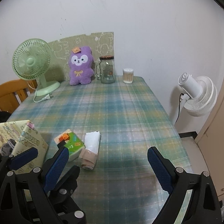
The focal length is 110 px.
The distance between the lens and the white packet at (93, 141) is 23.5 centimeters.
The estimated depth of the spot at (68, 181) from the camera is 8.3 centimeters.
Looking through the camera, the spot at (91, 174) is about 18.8 centimeters away.
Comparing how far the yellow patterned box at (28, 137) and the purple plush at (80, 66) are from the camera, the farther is the purple plush.
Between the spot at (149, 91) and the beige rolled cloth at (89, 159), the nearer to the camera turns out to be the beige rolled cloth at (89, 159).
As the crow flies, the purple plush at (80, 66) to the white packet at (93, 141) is 41.3 centimeters.
